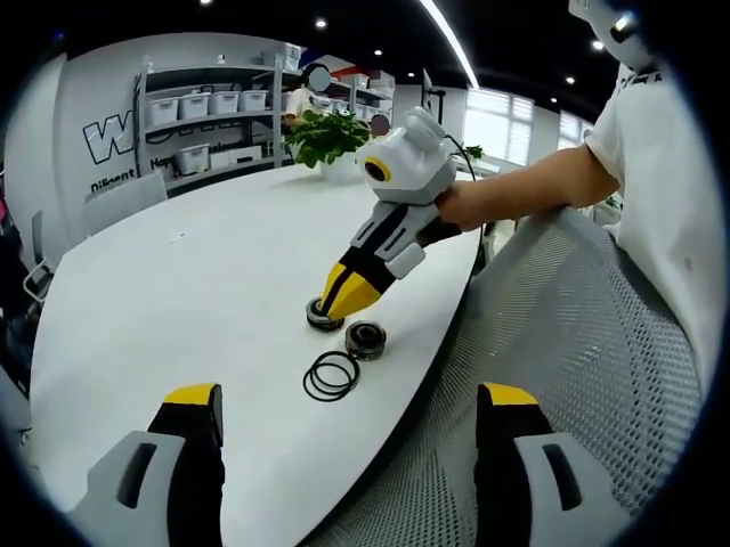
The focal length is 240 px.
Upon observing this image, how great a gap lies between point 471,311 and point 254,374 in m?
0.285

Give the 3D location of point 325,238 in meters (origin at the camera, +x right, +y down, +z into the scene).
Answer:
(-0.071, -0.076, 0.467)

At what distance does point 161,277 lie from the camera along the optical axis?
33.1 centimetres

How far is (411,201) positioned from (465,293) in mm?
225

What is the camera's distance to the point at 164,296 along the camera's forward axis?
0.289 meters

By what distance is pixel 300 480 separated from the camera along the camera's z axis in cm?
12.9

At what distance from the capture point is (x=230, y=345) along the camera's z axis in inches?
9.18

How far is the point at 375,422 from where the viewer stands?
0.177 meters

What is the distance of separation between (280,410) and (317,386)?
0.139ft

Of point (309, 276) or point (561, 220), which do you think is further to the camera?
point (309, 276)

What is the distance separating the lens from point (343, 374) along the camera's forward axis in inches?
8.62

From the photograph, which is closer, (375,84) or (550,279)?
(550,279)

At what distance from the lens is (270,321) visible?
0.889 ft

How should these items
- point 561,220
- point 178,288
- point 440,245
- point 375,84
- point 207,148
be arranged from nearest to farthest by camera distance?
point 561,220, point 178,288, point 440,245, point 207,148, point 375,84

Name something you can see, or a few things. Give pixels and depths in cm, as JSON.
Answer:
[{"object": "potted plant", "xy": [325, 137], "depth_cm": 80.0}]

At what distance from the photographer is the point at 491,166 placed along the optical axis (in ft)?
12.358

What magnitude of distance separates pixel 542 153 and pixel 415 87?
3296 mm

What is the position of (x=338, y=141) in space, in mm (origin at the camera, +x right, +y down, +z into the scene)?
(-90, -514, 810)
